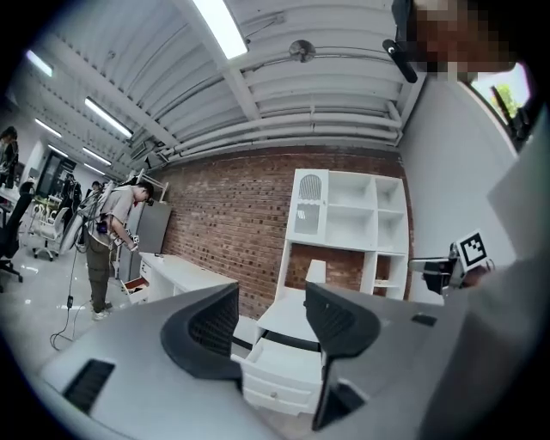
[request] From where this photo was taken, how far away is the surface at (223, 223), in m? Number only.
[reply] 1.623
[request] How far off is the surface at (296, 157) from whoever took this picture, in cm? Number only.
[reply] 158.3
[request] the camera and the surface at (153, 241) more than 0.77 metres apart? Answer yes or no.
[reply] Yes.
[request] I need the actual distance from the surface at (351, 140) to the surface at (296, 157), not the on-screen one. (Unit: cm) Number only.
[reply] 74.9
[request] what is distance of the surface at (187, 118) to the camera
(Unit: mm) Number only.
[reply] 1657
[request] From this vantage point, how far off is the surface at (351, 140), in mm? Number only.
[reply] 1364
